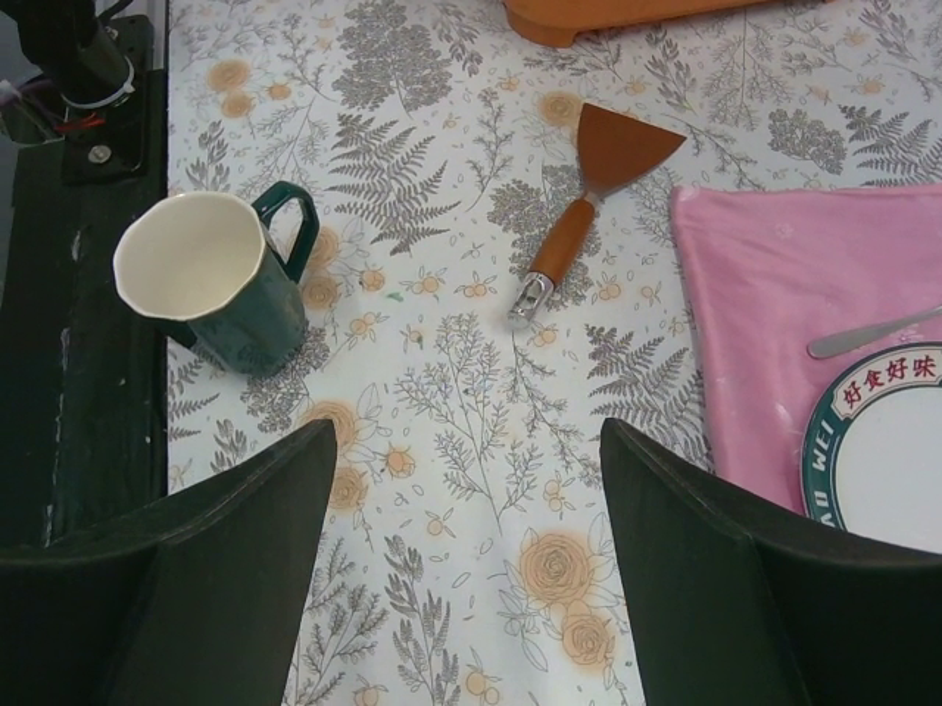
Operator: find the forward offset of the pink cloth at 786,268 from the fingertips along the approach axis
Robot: 23.2 centimeters
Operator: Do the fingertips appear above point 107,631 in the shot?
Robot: Yes
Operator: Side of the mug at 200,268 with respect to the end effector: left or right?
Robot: Left
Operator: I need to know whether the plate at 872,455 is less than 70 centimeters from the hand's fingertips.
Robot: Yes
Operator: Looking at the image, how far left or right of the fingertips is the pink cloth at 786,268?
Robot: 22.4 centimeters to the right
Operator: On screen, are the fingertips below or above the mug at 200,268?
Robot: Below
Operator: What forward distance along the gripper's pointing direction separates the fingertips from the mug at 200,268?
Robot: 16.8 centimeters
